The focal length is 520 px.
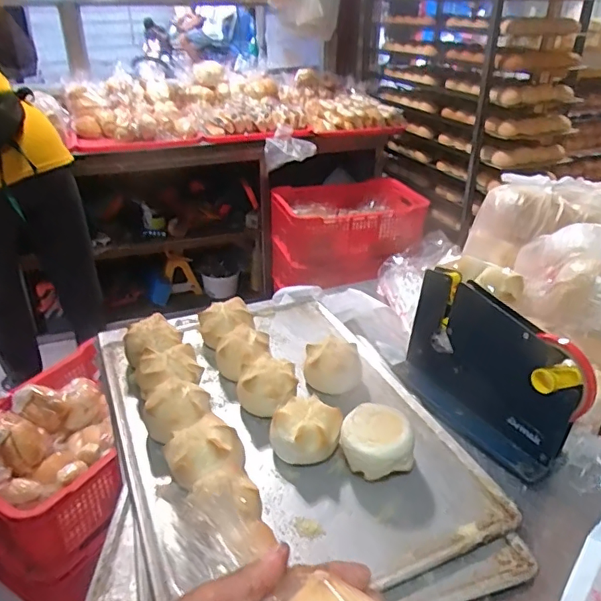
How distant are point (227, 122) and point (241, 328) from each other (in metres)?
1.262

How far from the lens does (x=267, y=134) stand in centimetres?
176.8

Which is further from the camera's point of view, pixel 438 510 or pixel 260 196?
pixel 260 196

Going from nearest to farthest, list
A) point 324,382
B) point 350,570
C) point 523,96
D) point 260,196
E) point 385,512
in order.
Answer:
1. point 350,570
2. point 385,512
3. point 324,382
4. point 523,96
5. point 260,196

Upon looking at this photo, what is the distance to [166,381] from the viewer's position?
572mm

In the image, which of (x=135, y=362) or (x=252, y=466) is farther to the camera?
(x=135, y=362)

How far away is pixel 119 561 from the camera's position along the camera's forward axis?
1.500 ft

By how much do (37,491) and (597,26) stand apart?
2.309 meters

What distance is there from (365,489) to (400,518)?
0.044 metres

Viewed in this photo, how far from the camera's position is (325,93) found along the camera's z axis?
212.5cm

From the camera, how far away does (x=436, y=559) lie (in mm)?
455

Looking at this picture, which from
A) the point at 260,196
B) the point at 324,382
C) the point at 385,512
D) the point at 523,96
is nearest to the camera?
the point at 385,512

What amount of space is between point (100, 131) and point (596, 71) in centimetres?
189.2

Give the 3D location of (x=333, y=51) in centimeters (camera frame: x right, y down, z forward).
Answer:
(13.7, -105.0, 219.4)

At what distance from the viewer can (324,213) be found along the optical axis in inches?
68.75

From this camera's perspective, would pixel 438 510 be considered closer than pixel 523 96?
Yes

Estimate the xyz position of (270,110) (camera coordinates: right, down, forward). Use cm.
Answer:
(-10.5, -66.7, 182.8)

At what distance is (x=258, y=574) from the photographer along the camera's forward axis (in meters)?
0.301

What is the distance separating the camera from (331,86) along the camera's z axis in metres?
2.144

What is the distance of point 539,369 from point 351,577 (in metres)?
0.323

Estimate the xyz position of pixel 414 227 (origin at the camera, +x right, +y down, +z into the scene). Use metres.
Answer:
(0.392, -0.253, 1.797)

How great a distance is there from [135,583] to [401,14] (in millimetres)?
2129

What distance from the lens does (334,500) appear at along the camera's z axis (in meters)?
0.511
